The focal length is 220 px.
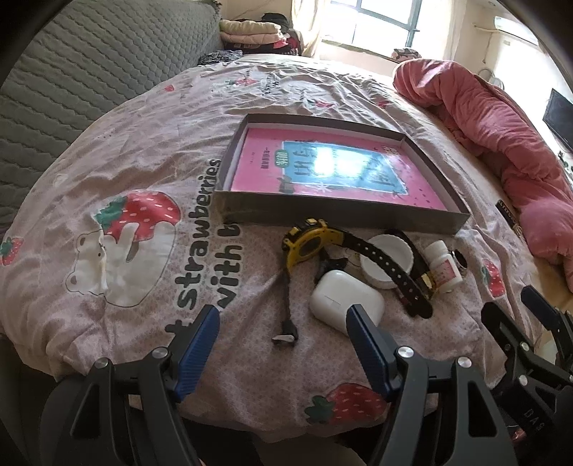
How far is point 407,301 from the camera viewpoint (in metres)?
0.174

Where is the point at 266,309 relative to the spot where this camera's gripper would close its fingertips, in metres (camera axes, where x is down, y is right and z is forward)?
(0.011, -0.014, 0.036)

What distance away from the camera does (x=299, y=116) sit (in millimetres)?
324

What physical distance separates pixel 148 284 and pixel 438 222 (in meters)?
0.310

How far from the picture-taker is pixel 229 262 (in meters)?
0.183

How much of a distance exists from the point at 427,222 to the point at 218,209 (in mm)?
228

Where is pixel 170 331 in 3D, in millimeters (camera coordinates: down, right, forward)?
(60, -86, 143)

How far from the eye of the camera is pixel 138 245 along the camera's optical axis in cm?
17.9

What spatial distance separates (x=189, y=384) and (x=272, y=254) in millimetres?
140

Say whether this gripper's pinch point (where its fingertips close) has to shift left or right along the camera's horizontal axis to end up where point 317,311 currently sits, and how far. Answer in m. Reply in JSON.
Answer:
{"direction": "right", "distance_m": 0.025}

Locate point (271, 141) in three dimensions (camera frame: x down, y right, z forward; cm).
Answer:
(-17.0, -2.0, 31.1)

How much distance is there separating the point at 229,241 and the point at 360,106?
56.2cm

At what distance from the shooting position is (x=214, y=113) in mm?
373

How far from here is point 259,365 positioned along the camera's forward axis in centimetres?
14.4

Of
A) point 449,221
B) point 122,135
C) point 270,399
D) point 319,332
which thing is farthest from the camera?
point 122,135

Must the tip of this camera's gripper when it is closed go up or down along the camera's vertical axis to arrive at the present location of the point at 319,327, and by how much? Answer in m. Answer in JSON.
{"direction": "down", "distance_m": 0.024}

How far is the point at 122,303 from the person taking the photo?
0.153 m

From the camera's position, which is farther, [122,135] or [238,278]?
[122,135]

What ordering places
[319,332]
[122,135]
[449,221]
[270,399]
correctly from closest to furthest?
1. [270,399]
2. [319,332]
3. [449,221]
4. [122,135]

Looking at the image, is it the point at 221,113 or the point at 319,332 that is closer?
the point at 319,332

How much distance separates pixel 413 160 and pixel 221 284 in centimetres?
36.9

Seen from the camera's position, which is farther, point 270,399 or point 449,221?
point 449,221

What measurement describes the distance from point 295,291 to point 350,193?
138 mm

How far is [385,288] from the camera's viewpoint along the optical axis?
18.3cm

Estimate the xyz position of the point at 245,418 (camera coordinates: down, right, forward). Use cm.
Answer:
(12.5, -2.9, 12.8)

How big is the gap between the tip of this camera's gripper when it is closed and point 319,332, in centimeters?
4.9

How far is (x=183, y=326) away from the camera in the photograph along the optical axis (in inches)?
5.73
